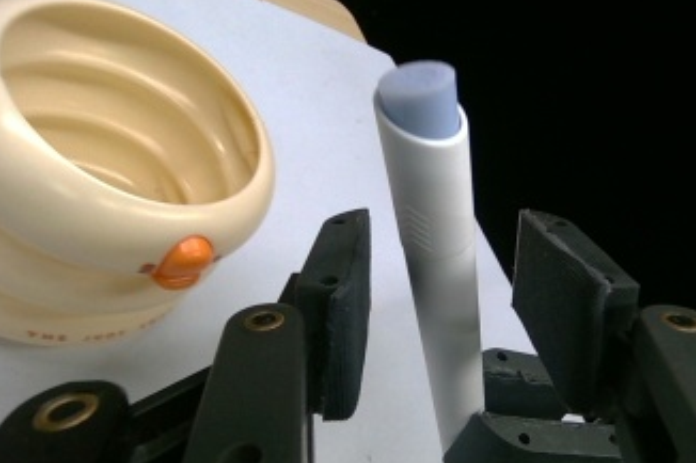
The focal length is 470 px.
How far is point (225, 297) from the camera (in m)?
0.249
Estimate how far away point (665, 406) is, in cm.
6.3
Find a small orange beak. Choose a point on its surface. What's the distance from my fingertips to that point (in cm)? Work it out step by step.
Where the fingertips would meet: pixel (453, 253), depth ≈ 11.2 cm
Small orange beak: pixel (191, 254), depth ≈ 14.3 cm
Forward = object depth - fingertip depth = 14.3 - 11.2 = 3.1 cm
Right of the fingertips ≈ -7.8 cm
Down from the fingertips ≈ 0.1 cm
Total distance = √(forward² + right² + down²) = √(3.1² + (-7.8)² + 0.1²) = 8.4 cm
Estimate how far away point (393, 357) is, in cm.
32.3
